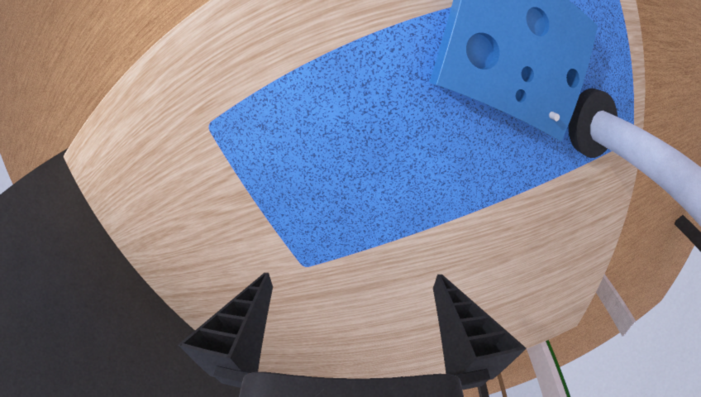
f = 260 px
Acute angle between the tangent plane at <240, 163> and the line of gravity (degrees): 90 degrees
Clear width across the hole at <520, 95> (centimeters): 1.3 cm
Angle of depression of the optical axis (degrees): 59 degrees
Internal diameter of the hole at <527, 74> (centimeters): 1.6 cm
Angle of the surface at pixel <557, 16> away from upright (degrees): 90 degrees
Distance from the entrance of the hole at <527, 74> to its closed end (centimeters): 1.2 cm
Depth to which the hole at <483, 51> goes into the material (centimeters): 1.3 cm
